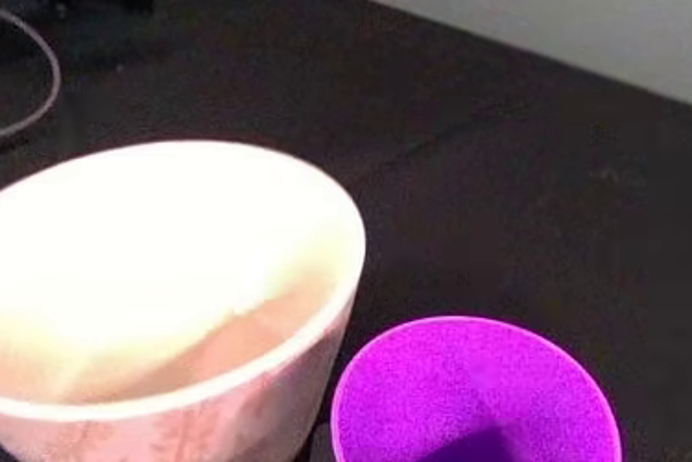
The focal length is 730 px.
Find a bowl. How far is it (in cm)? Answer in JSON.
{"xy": [133, 318], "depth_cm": 27.9}
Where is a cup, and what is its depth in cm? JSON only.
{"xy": [475, 451], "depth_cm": 16.9}
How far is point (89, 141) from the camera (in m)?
0.43
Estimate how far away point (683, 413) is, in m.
0.27
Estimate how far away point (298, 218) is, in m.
0.27
